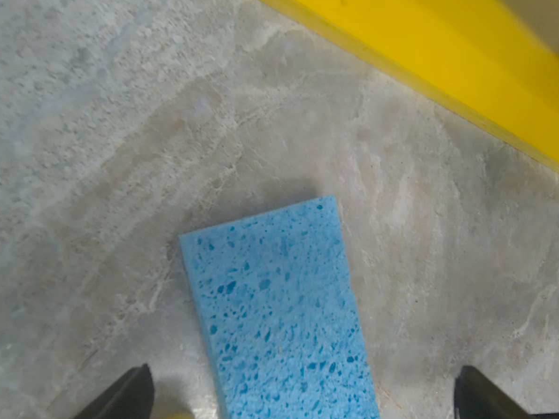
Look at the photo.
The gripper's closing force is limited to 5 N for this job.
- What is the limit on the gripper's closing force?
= 5 N
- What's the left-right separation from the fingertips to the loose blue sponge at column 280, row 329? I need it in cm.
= 0.9 left
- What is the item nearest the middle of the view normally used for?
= wiping and cleaning surfaces
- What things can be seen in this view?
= blue sponge, yellow object, gripper fingers, grey stone-like surface
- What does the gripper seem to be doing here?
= It seems to be reaching down to pick up the blue sponge.
